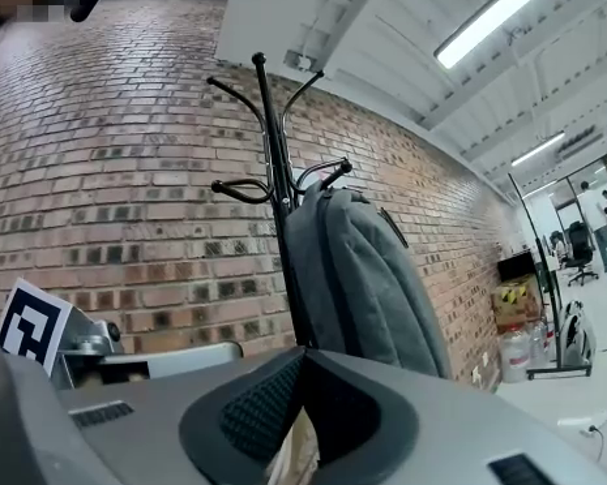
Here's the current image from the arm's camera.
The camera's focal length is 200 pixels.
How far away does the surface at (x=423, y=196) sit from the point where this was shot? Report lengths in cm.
The surface at (x=423, y=196) sits about 121.4 cm away.
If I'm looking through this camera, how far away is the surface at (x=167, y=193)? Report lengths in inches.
It's roughly 21.1 in from the lens.
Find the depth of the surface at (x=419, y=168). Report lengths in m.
Somewhere near 1.336 m.
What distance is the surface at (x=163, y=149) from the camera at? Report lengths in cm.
About 57.1 cm.
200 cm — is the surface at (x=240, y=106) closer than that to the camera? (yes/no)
Yes.
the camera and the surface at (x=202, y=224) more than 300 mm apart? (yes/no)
Yes.
